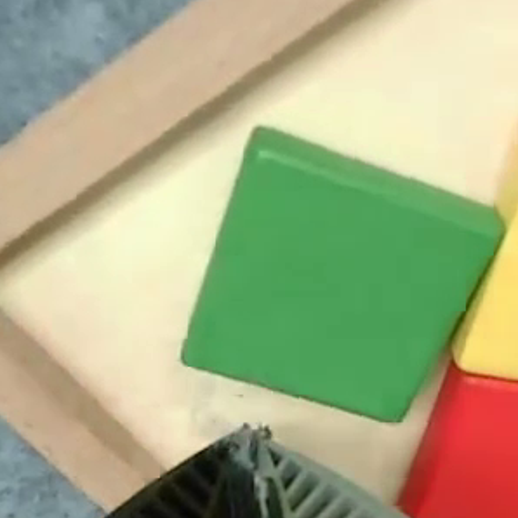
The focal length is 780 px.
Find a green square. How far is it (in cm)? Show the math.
Location: (346, 268)
Endpoints: (217, 242), (456, 322)
Apparent size = √((456 − 217)² + (322 − 242)²) = 252 px
Actual size ≈ 3.5 cm
Depth = focal length × actual size / apparent size = 780 × 3.5 / 252 = 10.8 cm
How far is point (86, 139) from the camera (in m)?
0.10
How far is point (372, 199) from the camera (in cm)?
10.1
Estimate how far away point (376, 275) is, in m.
0.11
